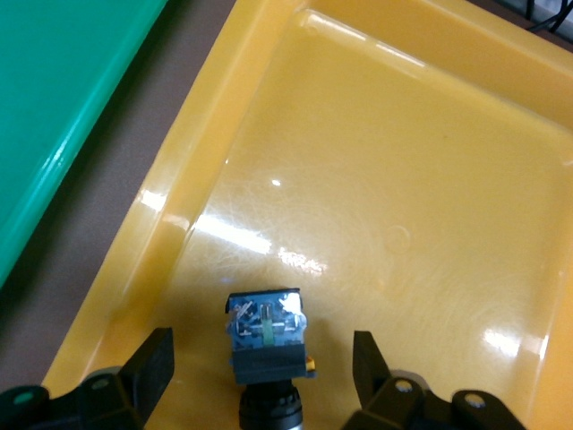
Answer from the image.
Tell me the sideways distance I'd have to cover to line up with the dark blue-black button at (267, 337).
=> 0.1 centimetres to the right
